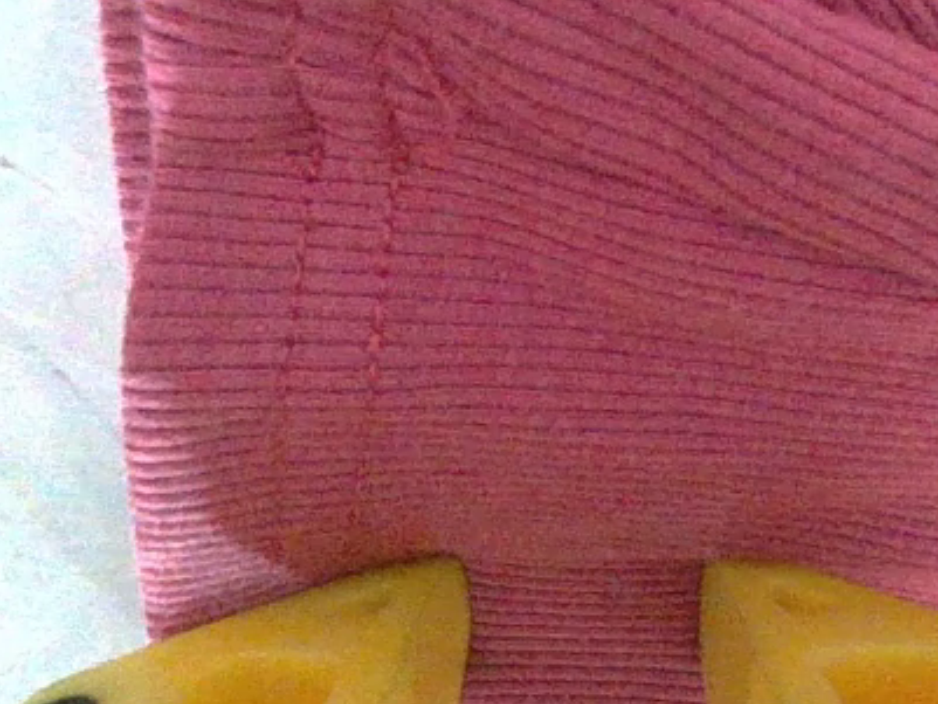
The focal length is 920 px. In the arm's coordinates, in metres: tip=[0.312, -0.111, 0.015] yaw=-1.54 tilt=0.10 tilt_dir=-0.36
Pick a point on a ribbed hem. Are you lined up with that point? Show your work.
Ribbed hem: at (728, 157)
Where the gripper would land: (579, 600)
Error right in the image: about 0.012 m
Error up in the image: about 0.048 m
Image right, in the arm's axes = (cos(yaw), sin(yaw)) = (cos(-1.54), sin(-1.54)) = (0.031, -1.000)
Image up, in the arm's axes = (-sin(yaw), cos(yaw)) = (1.000, 0.031)
Move = error right * image right + error up * image up = 0.012 * (0.031, -1.000) + 0.048 * (1.000, 0.031) = (0.048, -0.011) m
Target = tip + move = (0.312, -0.111) + (0.048, -0.011) = (0.360, -0.122) m
Length of the move = sqrt(0.048^2 + (-0.011)^2) = 0.049 m
Lined up (within 0.02 m)? 0.049 >= 0.02, so no
